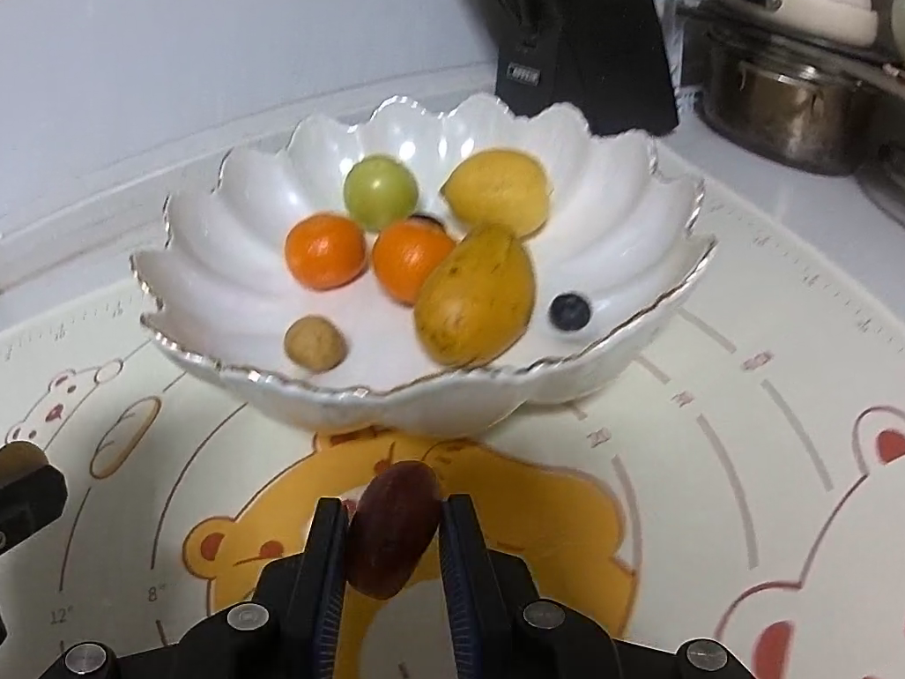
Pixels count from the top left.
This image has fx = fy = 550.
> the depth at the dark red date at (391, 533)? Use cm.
The camera is 11.4 cm from the dark red date at (391, 533).
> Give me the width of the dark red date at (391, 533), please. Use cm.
About 1.8 cm, judging by the image.
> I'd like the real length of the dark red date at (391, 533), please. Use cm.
around 3.3 cm
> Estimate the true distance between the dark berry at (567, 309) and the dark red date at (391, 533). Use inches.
Somewhere around 6.8 in.
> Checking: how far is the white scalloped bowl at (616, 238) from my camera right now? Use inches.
Somewhere near 11.1 in.
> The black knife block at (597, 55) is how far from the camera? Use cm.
Close to 36.4 cm.
